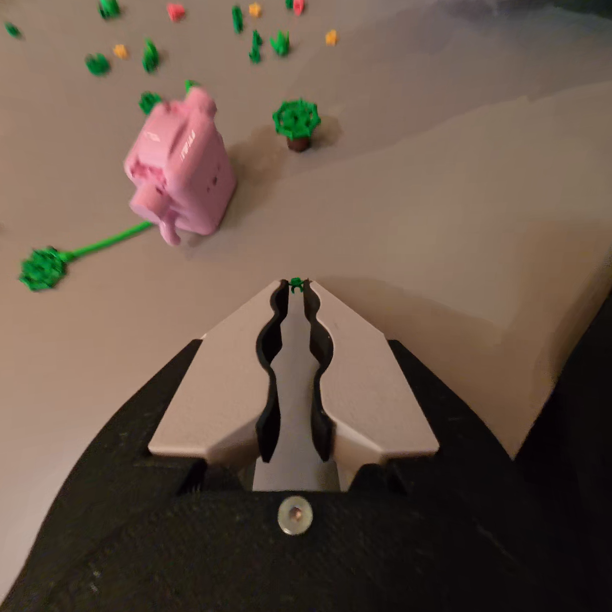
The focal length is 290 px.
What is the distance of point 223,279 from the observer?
17.9cm

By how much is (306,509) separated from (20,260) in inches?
9.58

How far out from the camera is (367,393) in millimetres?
77

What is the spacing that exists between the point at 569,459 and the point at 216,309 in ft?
0.62

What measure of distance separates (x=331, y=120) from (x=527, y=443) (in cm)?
22.5

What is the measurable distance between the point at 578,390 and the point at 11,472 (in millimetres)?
294

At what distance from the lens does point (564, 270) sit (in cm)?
16.8

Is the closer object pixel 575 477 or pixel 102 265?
pixel 575 477

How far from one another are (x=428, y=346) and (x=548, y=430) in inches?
2.63

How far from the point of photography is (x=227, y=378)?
8.1cm

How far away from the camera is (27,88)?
23.0 cm

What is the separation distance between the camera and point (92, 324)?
0.575 ft

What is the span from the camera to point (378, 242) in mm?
180

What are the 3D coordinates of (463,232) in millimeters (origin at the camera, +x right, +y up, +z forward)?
(93, 44, 178)

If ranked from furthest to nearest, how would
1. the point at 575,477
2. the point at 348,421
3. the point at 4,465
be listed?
the point at 4,465
the point at 575,477
the point at 348,421

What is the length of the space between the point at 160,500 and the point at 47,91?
318 millimetres

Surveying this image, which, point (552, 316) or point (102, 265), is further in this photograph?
point (102, 265)

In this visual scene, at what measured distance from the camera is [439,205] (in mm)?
184

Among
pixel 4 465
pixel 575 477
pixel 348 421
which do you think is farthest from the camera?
pixel 4 465

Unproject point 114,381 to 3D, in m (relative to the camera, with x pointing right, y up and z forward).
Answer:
(-0.111, -0.044, 0.165)

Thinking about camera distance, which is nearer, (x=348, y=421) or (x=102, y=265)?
(x=348, y=421)

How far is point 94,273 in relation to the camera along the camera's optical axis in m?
0.18

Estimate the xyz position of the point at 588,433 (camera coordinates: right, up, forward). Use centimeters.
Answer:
(12.3, -5.6, 12.9)
